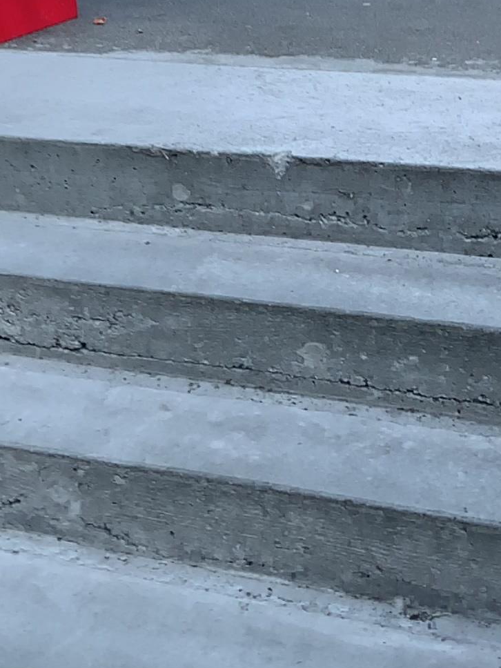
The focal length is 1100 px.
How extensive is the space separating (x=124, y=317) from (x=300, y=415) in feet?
1.28

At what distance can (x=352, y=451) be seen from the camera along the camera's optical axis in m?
1.72

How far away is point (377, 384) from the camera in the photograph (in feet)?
6.01

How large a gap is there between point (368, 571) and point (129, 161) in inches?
37.9

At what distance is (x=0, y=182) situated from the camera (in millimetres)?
2299

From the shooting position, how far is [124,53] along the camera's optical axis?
8.95ft

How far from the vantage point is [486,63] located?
261cm

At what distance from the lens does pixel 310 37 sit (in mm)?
2886

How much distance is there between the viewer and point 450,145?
2019 millimetres

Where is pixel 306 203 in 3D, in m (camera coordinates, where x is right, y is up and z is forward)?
(0.10, 0.25, 2.06)

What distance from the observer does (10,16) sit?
3.14 metres

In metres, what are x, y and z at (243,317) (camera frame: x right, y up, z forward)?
(-0.01, 0.03, 1.91)

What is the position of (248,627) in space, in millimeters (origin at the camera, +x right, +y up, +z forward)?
(0, -417, 1641)

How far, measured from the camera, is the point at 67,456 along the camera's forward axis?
1805mm
